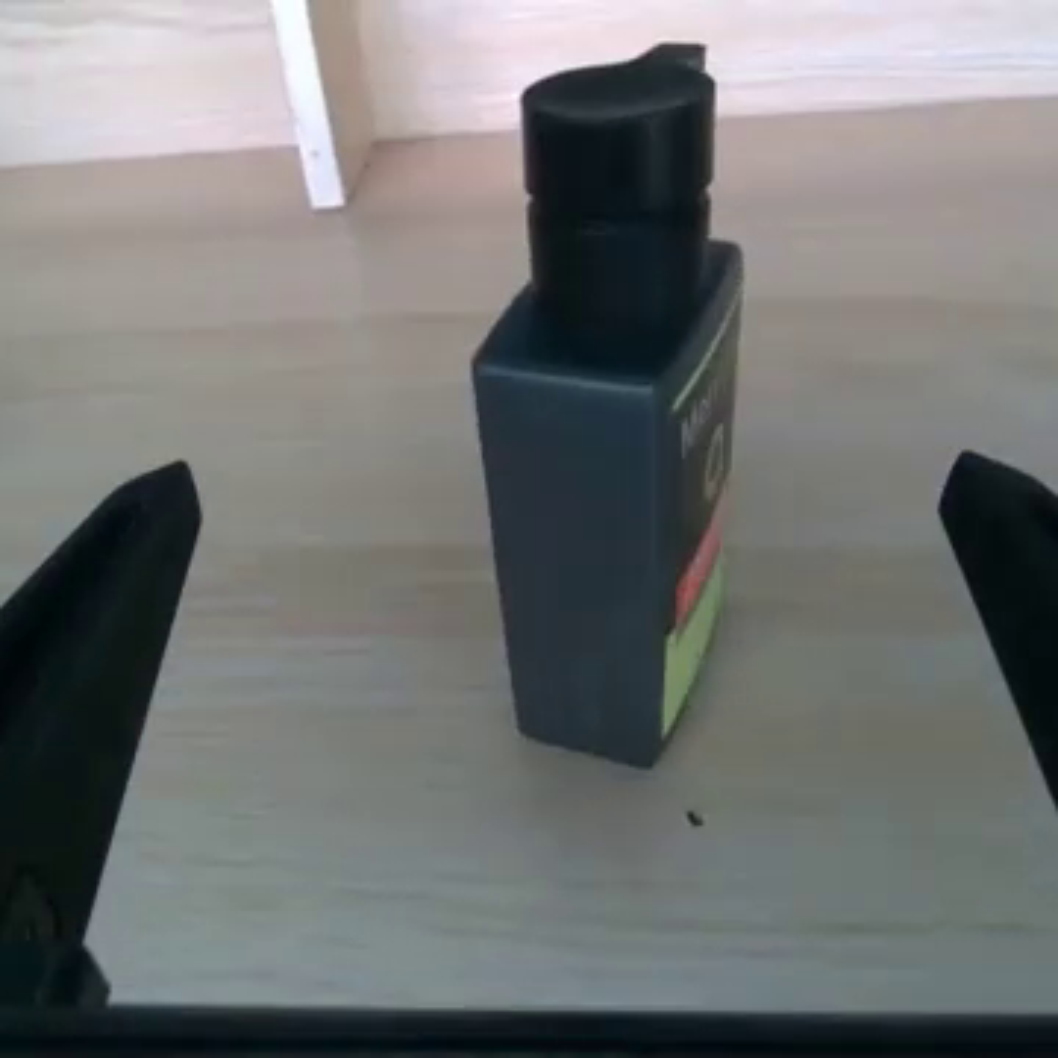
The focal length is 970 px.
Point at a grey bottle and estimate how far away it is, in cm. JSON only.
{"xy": [598, 559], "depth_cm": 18.2}
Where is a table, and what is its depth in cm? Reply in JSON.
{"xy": [1044, 265], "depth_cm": 35.6}
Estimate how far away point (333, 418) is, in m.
0.327
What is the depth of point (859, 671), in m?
0.230
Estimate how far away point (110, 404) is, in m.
0.349
